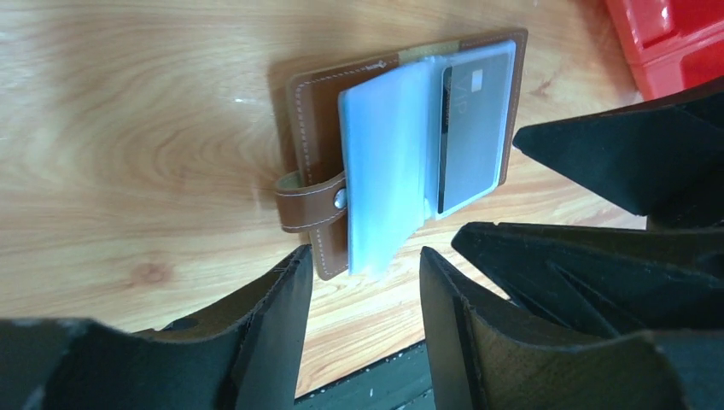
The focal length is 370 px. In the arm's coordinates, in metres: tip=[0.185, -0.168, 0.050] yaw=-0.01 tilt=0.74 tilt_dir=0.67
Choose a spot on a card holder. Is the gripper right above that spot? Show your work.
Card holder: pixel (315, 200)
Going straight down, the gripper lands at: (329, 223)
Error right in the picture ≈ -0.010 m
Error up in the picture ≈ 0.017 m
Picture right, in the arm's axes = (cos(yaw), sin(yaw)) = (cos(-0.01), sin(-0.01)) = (1.000, -0.010)
Picture up, in the arm's axes = (-sin(yaw), cos(yaw)) = (0.010, 1.000)
Move = error right × picture right + error up × picture up = -0.010 × (1.000, -0.010) + 0.017 × (0.010, 1.000) = (-0.010, 0.017) m
Goal = tip + move = (0.185, -0.168) + (-0.010, 0.017) = (0.175, -0.151) m
Length of the move = √((-0.010)² + 0.017²) = 0.01972 m
Lined up (within 0.02 m)? 0.01972 < 0.02, so yes
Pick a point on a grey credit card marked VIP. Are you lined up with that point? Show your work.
Grey credit card marked VIP: pixel (475, 81)
Going straight down, the gripper lands at: (329, 223)
Error right in the picture ≈ 0.093 m
Error up in the picture ≈ 0.057 m
Picture right, in the arm's axes = (cos(yaw), sin(yaw)) = (cos(-0.01), sin(-0.01)) = (1.000, -0.010)
Picture up, in the arm's axes = (-sin(yaw), cos(yaw)) = (0.010, 1.000)
Move = error right × picture right + error up × picture up = 0.093 × (1.000, -0.010) + 0.057 × (0.010, 1.000) = (0.094, 0.056) m
Goal = tip + move = (0.185, -0.168) + (0.094, 0.056) = (0.279, -0.112) m
Length of the move = √(0.094² + 0.056²) = 0.109 m
Lined up (within 0.02 m)? 0.109 ≥ 0.02, so no
